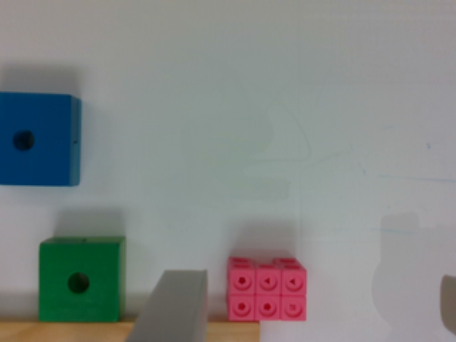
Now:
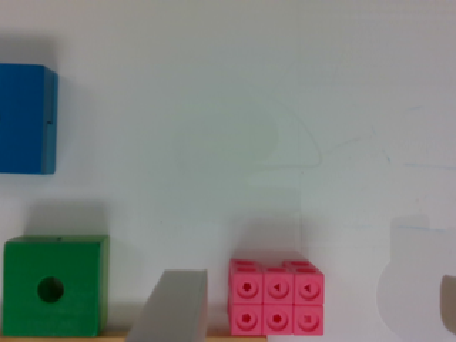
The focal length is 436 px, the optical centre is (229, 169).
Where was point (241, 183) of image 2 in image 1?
[238, 191]
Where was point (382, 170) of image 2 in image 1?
[360, 180]
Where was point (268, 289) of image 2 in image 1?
[260, 283]
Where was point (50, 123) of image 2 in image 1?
[76, 142]
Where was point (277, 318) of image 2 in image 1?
[267, 306]
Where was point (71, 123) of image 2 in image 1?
[93, 141]
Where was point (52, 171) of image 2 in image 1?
[77, 182]
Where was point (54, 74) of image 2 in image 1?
[78, 100]
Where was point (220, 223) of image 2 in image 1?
[220, 225]
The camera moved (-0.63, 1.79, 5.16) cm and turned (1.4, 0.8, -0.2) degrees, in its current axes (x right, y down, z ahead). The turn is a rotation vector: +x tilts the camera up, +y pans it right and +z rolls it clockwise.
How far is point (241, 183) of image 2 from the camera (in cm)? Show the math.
In image 1: (238, 191)
Lens distortion: small
Corrected for the turn = (238, 191) rotated by (-1.4, -0.8, 0.2) degrees = (232, 202)
Parallax in y = 202 − 183 = 19 px
Pixels from centre = 202 − 169 = 33 px
Depth = (focal length × move down − pixels from centre × move ahead) / parallax = (436 × 1.79 − 33 × 5.16) / 19 = (780.44 − 170.28) / 19 = 610.16 / 19 = 32.1 cm
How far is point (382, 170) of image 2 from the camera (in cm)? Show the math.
In image 1: (360, 180)
Lens distortion: small
Corrected for the turn = (360, 180) rotated by (-1.4, -0.8, 0.2) degrees = (353, 191)
Parallax in x = 353 − 382 = -29 px
Pixels from centre = 353 − 229 = 124 px
Depth = (focal length × move right − pixels from centre × move ahead) / parallax = (436 × (-0.63) − 124 × 5.16) / (-29) = (-274.68 − 639.84) / (-29) = -914.52 / (-29) = 31.5 cm
